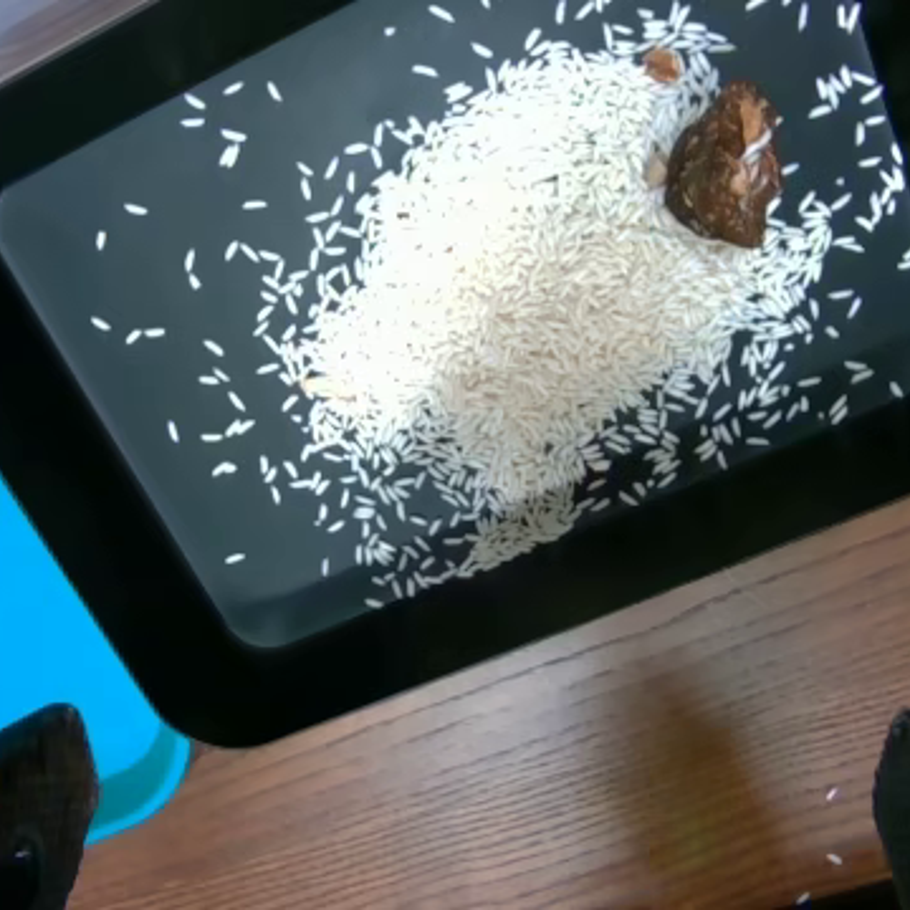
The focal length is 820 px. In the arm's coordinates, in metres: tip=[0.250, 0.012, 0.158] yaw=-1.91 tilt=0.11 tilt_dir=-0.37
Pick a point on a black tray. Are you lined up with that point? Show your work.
Black tray: at (231, 691)
Spot straight below the gripper: (482, 402)
Offset right in the image ≈ -0.080 m
Offset up in the image ≈ -0.093 m
Image right, in the arm's axes = (cos(yaw), sin(yaw)) = (cos(-1.91), sin(-1.91)) = (-0.333, -0.943)
Image up, in the arm's axes = (-sin(yaw), cos(yaw)) = (0.943, -0.333)
Move = offset right × image right + offset up × image up = -0.080 × (-0.333, -0.943) + (-0.093) × (0.943, -0.333) = (-0.061, 0.106) m
Goal = tip + move = (0.250, 0.012) + (-0.061, 0.106) = (0.189, 0.118) m
Distance to move = √((-0.061)² + 0.106²) = 0.122 m
Lined up (within 0.02 m)? 0.122 ≥ 0.02, so no
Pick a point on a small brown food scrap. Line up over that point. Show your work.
Small brown food scrap: at (721, 163)
Spot straight below the gripper: (482, 402)
Offset right in the image ≈ 0.058 m
Offset up in the image ≈ 0.068 m
Image right, in the arm's axes = (cos(yaw), sin(yaw)) = (cos(-1.91), sin(-1.91)) = (-0.333, -0.943)
Image up, in the arm's axes = (-sin(yaw), cos(yaw)) = (0.943, -0.333)
Move = offset right × image right + offset up × image up = 0.058 × (-0.333, -0.943) + 0.068 × (0.943, -0.333) = (0.045, -0.077) m
Goal = tip + move = (0.250, 0.012) + (0.045, -0.077) = (0.295, -0.065) m
Distance to move = √(0.045² + (-0.077)²) = 0.089 m
Lined up before the move (within 0.02 m)? 0.089 ≥ 0.02, so no
